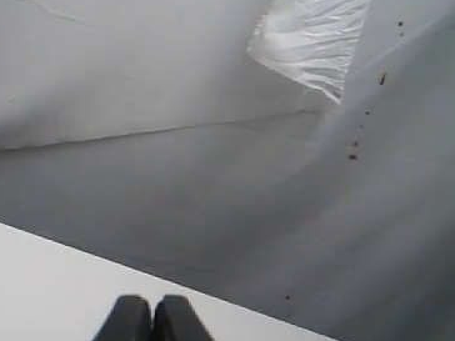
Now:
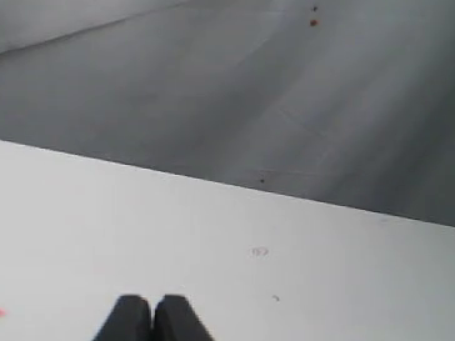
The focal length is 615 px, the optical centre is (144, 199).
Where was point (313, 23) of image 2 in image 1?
[351, 157]
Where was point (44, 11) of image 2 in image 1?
[97, 113]
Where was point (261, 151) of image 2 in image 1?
[288, 269]
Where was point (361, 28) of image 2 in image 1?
[398, 168]
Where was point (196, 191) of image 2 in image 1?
[220, 316]
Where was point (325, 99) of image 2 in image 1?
[356, 229]
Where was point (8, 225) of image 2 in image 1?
[36, 334]
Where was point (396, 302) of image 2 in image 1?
out of view
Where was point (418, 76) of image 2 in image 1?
[450, 222]
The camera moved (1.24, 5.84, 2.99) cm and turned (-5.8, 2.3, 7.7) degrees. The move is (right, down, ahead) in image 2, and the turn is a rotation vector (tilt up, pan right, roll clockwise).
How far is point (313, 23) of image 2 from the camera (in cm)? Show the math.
Same point in image 1: (351, 157)
Lens distortion: small
Corrected for the turn = (351, 157) rotated by (5.8, -2.3, -7.7) degrees = (315, 69)
Disparity in y = 69 - 23 = 46 px
Pixels from centre = 69 - 199 = -130 px
Depth = (focal length · move down - pixels from centre · move ahead) / disparity = (615 · 5.84 - (-130) · 2.99) / 46 = (3591.6 - (-388.7)) / 46 = 3980.3 / 46 = 86.5 cm
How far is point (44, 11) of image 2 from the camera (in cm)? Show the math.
Same point in image 1: (97, 113)
Lens distortion: small
Corrected for the turn = (97, 113) rotated by (5.8, -2.3, -7.7) degrees = (55, 57)
Disparity in y = 57 - 11 = 46 px
Pixels from centre = 57 - 199 = -142 px
Depth = (focal length · move down - pixels from centre · move ahead) / disparity = (615 · 5.84 - (-142) · 2.99) / 46 = (3591.6 - (-424.58)) / 46 = 4016.18 / 46 = 87.3 cm
